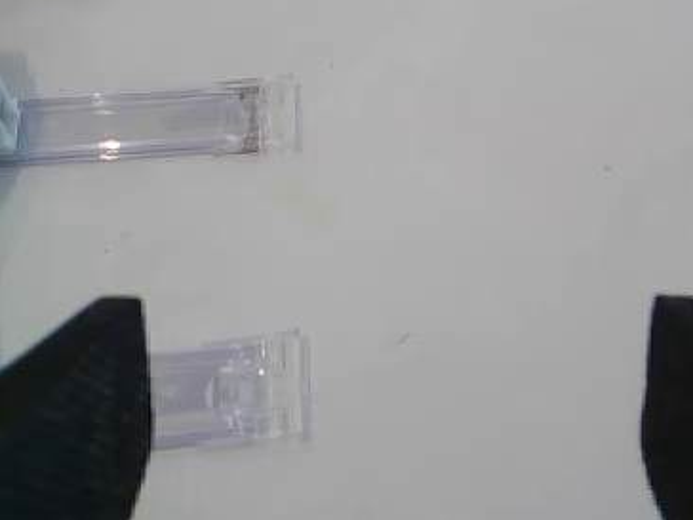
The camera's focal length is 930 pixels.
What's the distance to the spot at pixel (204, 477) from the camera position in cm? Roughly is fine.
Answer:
33 cm
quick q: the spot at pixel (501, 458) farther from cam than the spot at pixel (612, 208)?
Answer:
no
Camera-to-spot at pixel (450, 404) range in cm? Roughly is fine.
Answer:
34 cm
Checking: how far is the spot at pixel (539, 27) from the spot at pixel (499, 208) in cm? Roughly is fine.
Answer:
11 cm
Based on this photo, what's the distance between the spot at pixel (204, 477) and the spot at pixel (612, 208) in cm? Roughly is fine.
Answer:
19 cm
